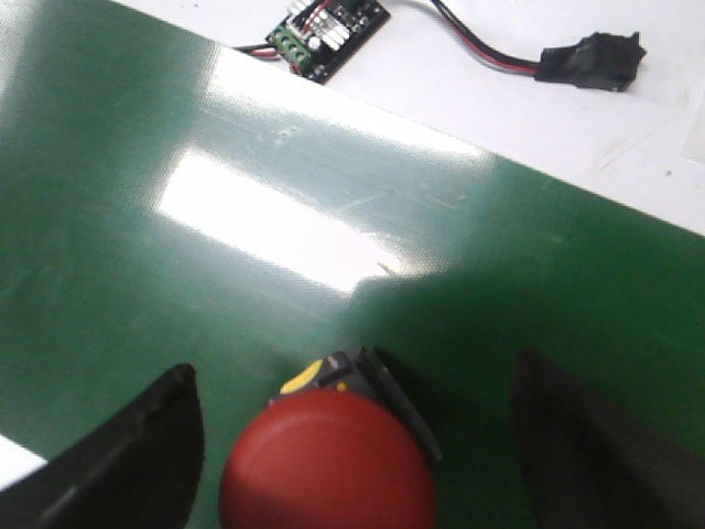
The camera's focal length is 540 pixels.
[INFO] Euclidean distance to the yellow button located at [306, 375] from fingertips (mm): 22
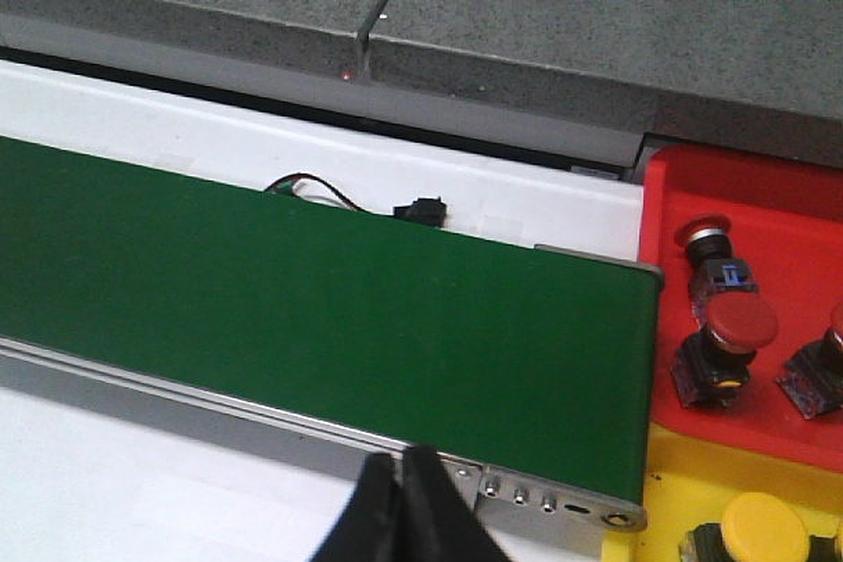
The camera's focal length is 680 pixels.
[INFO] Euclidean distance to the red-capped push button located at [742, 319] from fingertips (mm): 326
